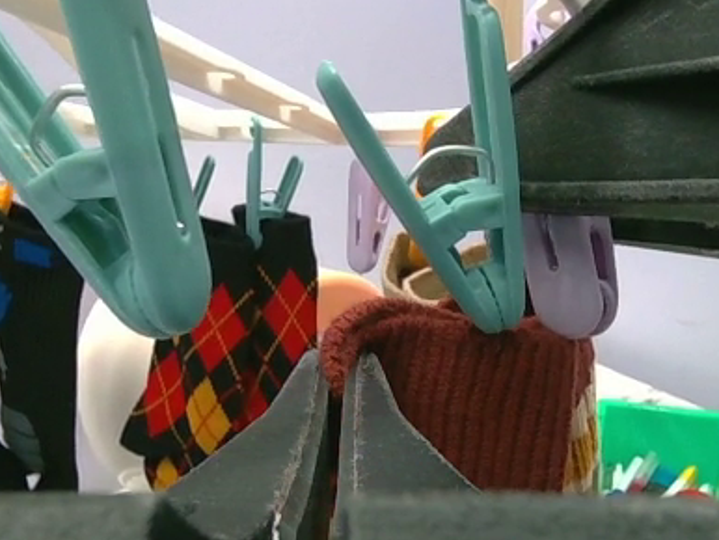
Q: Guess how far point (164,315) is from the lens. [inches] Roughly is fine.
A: 4
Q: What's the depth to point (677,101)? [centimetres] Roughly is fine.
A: 13
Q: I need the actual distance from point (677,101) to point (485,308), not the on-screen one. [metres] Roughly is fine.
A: 0.05
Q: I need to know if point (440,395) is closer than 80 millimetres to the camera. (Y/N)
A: N
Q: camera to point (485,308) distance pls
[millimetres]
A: 142
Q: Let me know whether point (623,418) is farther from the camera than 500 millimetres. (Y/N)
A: Y
